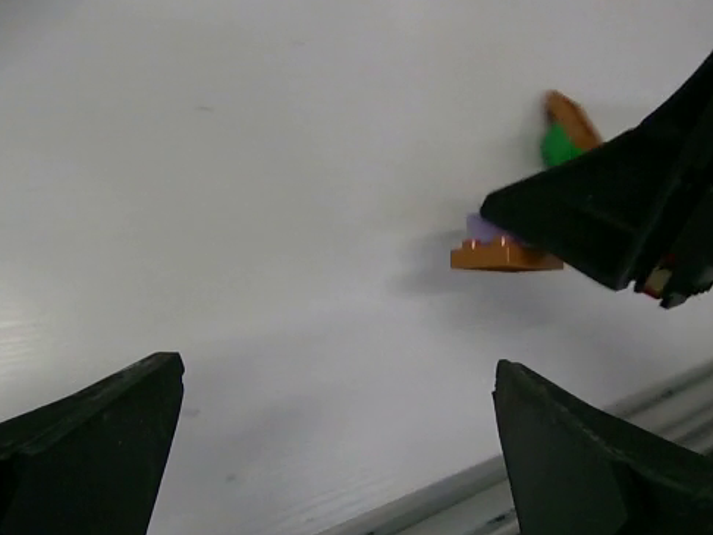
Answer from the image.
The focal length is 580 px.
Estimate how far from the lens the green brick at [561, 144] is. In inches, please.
Depth: 16.9 inches.

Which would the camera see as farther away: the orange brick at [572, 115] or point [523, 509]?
It would be the orange brick at [572, 115].

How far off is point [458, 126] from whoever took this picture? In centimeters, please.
It's 41.2 centimeters away.

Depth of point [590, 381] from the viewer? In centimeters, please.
That's 44.2 centimeters.

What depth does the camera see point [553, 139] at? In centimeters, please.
The depth is 43.6 centimeters.

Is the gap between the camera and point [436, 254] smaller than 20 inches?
Yep.

